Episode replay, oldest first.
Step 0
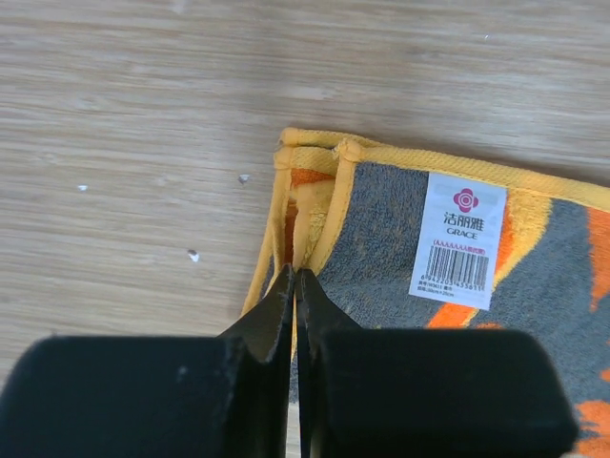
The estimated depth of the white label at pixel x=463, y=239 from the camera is 15.6 cm.
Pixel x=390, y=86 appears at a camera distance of 14.9 cm.
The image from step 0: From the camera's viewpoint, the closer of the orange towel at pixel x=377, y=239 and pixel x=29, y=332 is the orange towel at pixel x=377, y=239.
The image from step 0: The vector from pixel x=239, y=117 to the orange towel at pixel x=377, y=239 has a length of 7.9 cm.
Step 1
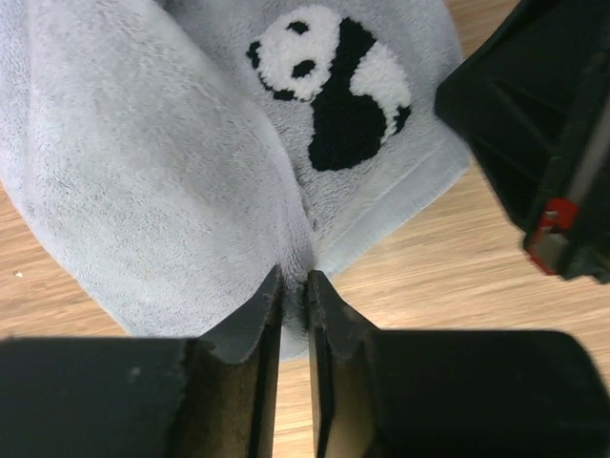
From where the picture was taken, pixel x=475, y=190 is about 17.0 cm away.
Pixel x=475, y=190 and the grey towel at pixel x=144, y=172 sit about 15.0 cm from each other.
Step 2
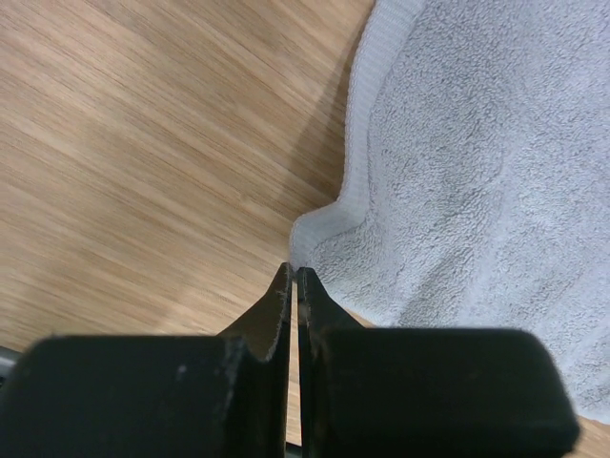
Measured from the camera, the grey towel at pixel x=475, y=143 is 15.7 cm away.
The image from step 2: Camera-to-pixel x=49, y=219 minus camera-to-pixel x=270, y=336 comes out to 6.3 cm.
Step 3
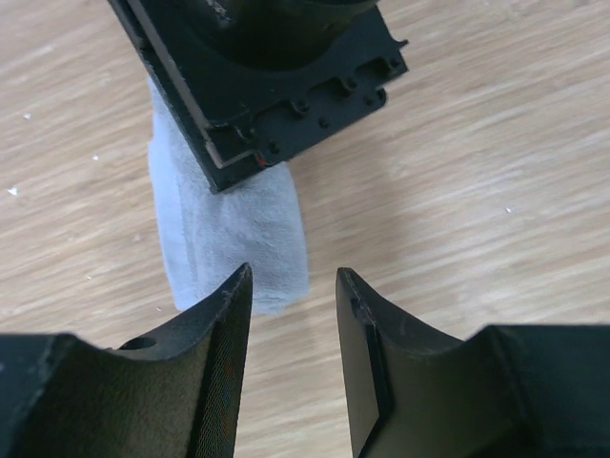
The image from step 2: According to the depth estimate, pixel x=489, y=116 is 15.3 cm from the camera.
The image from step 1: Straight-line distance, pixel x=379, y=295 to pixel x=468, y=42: 12.0 cm.
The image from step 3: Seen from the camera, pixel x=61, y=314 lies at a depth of 24.8 cm.
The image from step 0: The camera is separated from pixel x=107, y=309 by 21.5 cm.
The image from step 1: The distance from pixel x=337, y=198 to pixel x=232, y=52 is 7.4 cm.
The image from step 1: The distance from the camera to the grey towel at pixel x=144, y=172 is 16.7 cm.
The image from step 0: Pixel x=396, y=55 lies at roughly 14.3 cm from the camera.
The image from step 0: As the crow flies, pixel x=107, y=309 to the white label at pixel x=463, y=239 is 19.4 cm.
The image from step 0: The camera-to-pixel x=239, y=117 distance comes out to 16.0 cm.
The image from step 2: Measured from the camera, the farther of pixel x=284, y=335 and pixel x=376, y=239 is pixel x=376, y=239.
